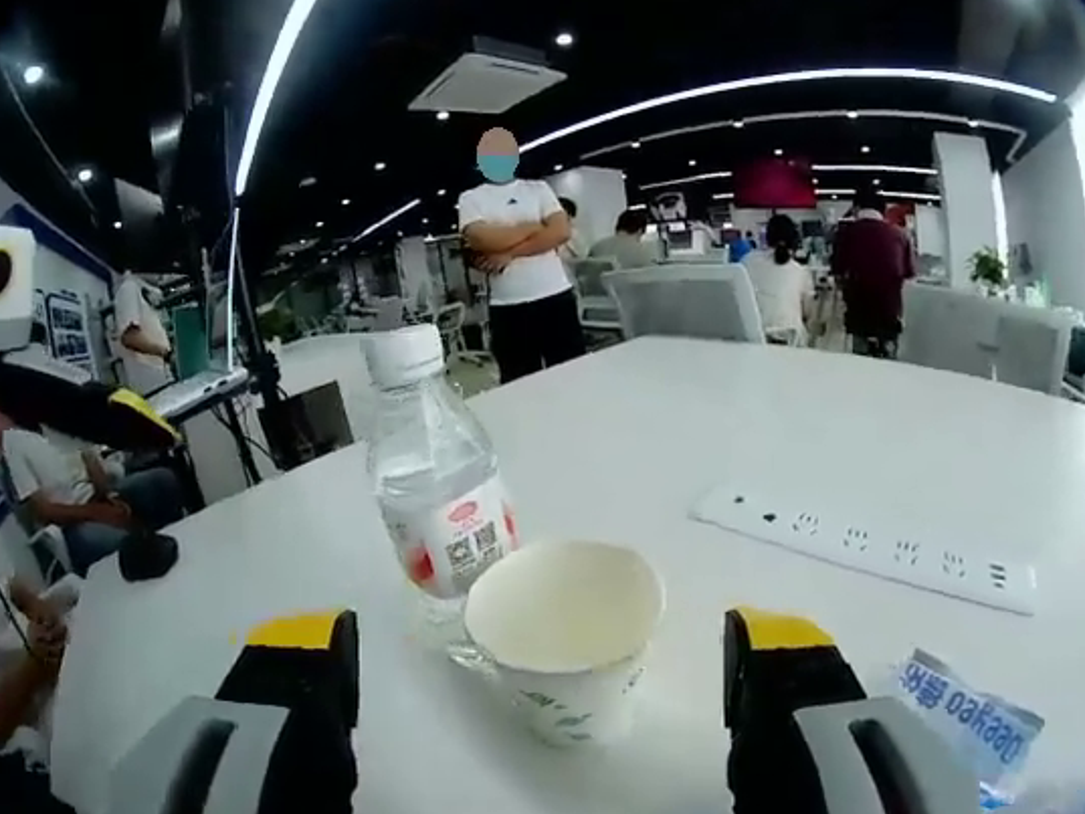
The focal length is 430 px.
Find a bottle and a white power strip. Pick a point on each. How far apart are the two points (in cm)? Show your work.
Bottle: pixel (435, 469), depth ≈ 17.6 cm
White power strip: pixel (811, 528), depth ≈ 26.9 cm
Difference in the image plane ≈ 26.0 cm
Depth difference = 26.9 − 17.6 = 9.3 cm
Total distance = √(difference in the image plane² + depth difference²) = √(26.0² + 9.3²) = 27.6 cm
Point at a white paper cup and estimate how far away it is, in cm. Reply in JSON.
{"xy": [564, 615], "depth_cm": 15.0}
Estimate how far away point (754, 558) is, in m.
0.257
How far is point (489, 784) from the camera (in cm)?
14.4
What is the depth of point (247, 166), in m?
2.815
